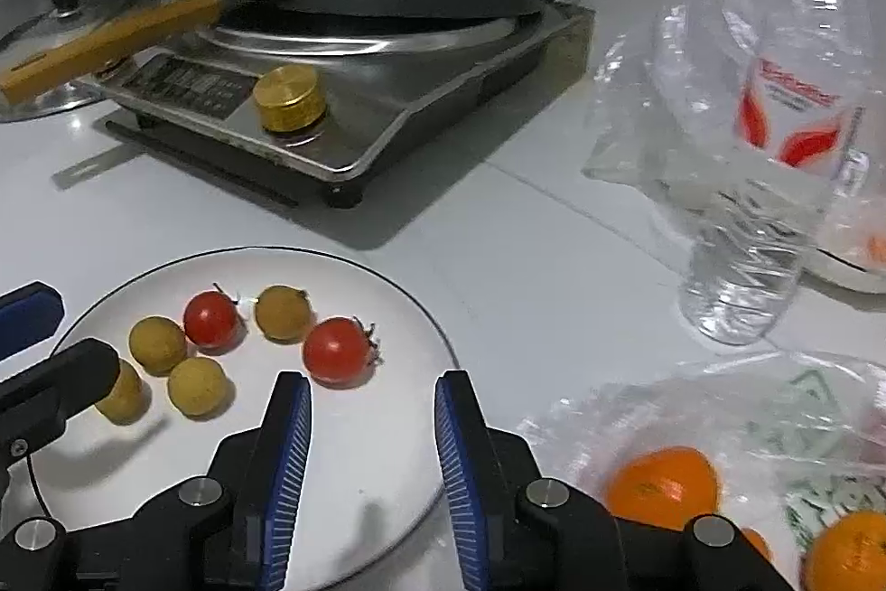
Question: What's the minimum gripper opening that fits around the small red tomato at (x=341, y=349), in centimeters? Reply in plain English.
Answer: Measured across, the small red tomato at (x=341, y=349) comes to 3.1 cm.

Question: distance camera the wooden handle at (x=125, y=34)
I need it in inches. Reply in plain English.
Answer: Looking through the camera, the wooden handle at (x=125, y=34) is about 14.0 in away.

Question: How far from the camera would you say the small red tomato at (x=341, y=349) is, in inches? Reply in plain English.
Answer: The camera is separated from the small red tomato at (x=341, y=349) by 9.1 in.

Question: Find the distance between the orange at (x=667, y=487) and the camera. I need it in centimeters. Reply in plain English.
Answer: From where the picture was taken, the orange at (x=667, y=487) is about 15.7 cm away.

